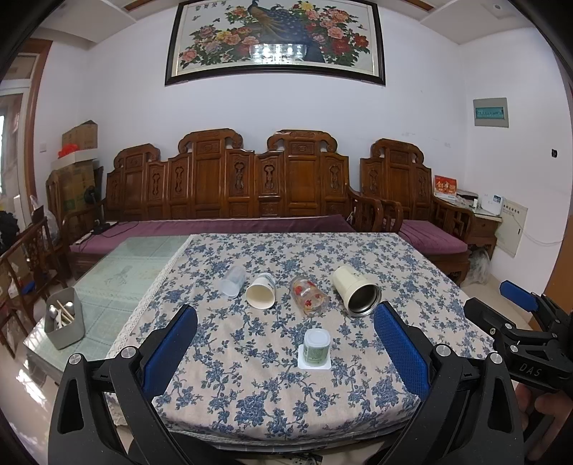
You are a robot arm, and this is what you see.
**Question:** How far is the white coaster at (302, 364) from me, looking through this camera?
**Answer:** 0.37m

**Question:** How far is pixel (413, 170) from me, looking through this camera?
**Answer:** 1.58m

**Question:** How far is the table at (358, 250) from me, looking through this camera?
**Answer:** 0.83m

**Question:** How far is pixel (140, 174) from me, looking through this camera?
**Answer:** 1.51m

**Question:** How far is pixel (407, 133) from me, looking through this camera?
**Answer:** 1.51m

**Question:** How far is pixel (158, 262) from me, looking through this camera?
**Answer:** 0.72m

